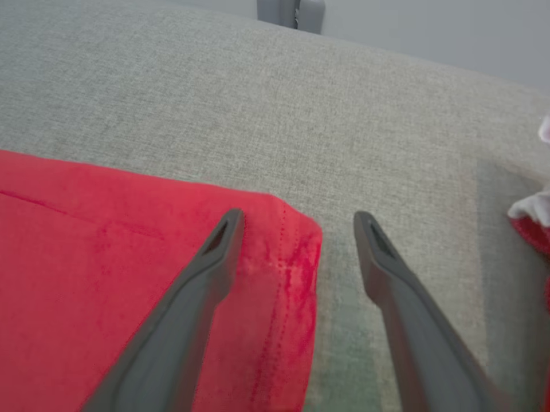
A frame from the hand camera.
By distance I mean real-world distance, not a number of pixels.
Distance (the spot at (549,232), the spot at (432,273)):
5.1 cm
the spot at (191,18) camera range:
20.5 cm
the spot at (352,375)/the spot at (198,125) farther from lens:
the spot at (198,125)
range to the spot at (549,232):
10.5 cm
